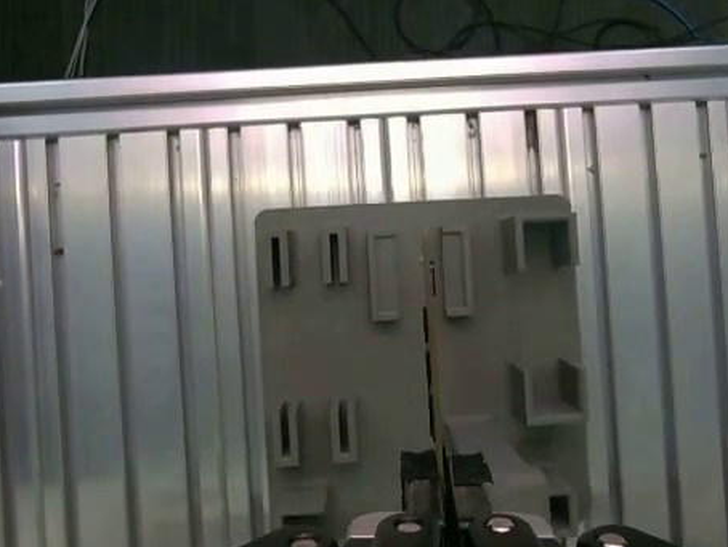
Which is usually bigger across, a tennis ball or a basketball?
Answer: A basketball.
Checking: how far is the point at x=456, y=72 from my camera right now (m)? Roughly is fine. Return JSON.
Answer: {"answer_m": 0.42}
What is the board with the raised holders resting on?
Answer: The ribbed metal surface.
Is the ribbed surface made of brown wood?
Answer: No, it's silvery metal.
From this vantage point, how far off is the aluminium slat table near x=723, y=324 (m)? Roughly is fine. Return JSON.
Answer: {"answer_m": 0.42}
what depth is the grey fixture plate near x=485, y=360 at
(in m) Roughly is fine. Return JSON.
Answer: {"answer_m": 0.41}
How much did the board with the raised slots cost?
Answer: Can't tell from the photo.
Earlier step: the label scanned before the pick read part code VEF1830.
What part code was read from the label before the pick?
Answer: The part code read from the label was VEF1830.
